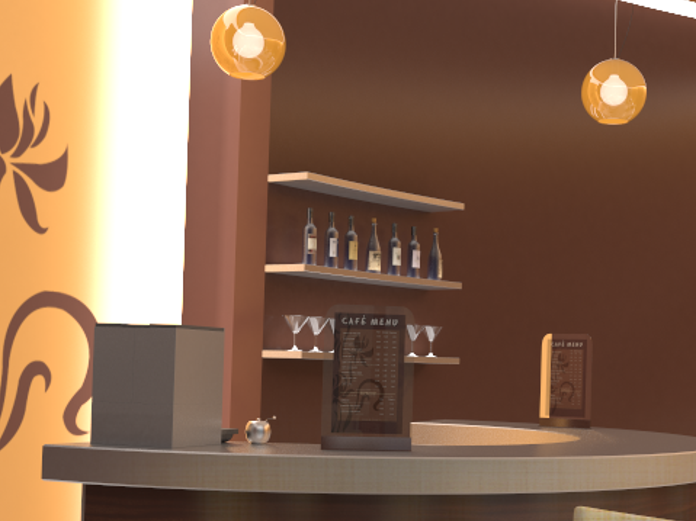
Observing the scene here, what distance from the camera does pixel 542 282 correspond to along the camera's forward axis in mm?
7954

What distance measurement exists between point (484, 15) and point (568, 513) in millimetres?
4681

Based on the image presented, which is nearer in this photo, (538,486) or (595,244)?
(538,486)

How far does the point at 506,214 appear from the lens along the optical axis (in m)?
7.80

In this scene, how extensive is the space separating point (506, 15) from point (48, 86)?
2.92 meters

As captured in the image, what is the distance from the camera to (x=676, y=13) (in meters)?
8.66

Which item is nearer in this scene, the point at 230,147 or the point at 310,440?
the point at 310,440

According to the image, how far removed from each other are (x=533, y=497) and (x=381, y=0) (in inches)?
165

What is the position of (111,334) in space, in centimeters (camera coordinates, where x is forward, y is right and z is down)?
(369, -66, 21)

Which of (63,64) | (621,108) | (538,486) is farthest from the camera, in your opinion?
(63,64)

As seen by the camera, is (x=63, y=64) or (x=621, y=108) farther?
(x=63, y=64)

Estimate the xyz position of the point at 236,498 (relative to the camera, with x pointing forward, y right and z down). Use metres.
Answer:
(3.46, -0.30, 0.64)

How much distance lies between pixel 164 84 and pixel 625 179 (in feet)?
10.2

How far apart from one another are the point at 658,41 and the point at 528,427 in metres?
4.00

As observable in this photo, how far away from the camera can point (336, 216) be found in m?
6.86

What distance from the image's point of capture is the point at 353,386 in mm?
3670

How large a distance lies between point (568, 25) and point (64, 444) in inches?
214

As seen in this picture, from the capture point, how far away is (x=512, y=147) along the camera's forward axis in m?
7.86

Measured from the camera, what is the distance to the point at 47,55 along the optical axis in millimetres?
6279

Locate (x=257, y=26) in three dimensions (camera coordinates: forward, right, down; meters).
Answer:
(5.21, -0.35, -0.92)

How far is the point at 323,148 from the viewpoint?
6.80 metres

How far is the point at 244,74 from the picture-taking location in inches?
214

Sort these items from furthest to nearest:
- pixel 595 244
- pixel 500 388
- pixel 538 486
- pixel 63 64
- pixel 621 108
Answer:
pixel 595 244 > pixel 500 388 > pixel 63 64 > pixel 621 108 > pixel 538 486
